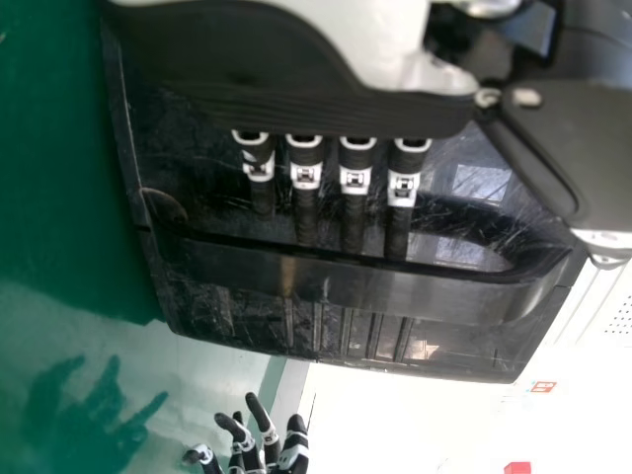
Point to the handle bar, then give the depth in m. -> 347,286, 0.18 metres
